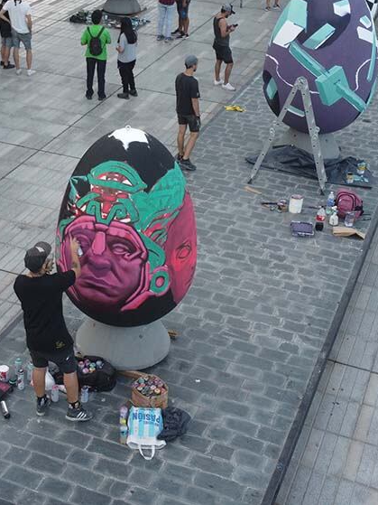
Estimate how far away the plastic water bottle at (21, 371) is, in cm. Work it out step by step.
Endpoints: (20, 357), (22, 389)
Physical size ≈ 29.7 cm
Apparent size = sqrt((22 - 20)^2 + (389 - 357)^2) = 32 px
Focal length ≈ 940 px
Distance = focal length * physical size / apparent size = 940 * 29.7 / 32 = 872.4 cm
